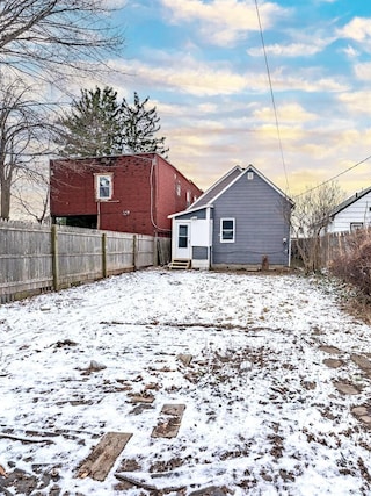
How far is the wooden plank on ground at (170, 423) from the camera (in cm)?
236.9
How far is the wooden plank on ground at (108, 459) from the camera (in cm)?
196.9
